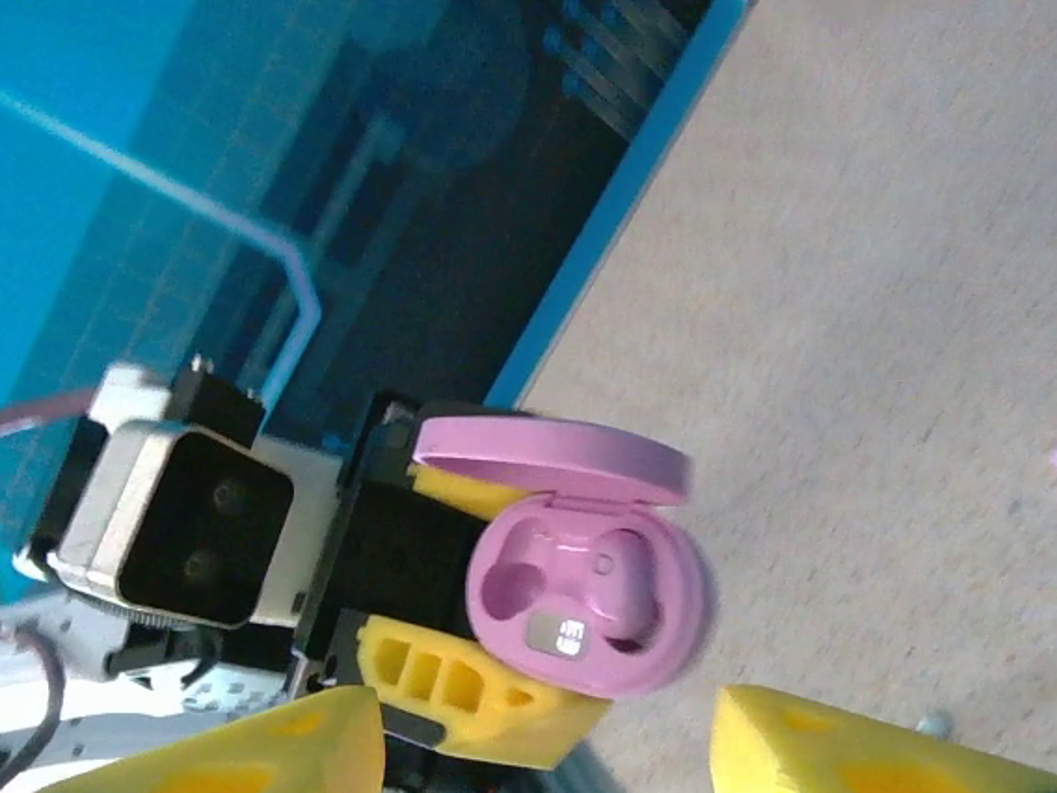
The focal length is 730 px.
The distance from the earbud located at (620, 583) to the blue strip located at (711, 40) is 79.8 cm.
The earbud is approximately 1.4 cm in width.
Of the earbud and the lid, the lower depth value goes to the lid.
